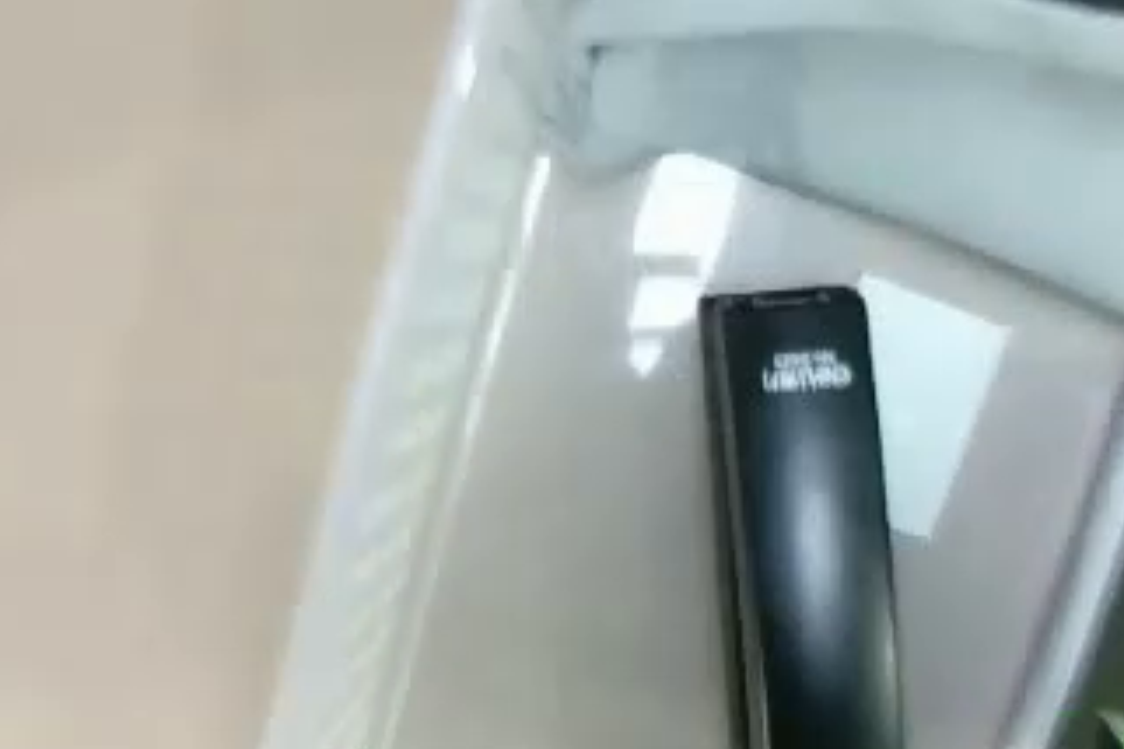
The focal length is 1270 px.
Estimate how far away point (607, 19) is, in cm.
18.9
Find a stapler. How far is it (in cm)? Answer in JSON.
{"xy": [803, 593], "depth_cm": 24.8}
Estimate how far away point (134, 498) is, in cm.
27.5
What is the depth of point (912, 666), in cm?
28.4
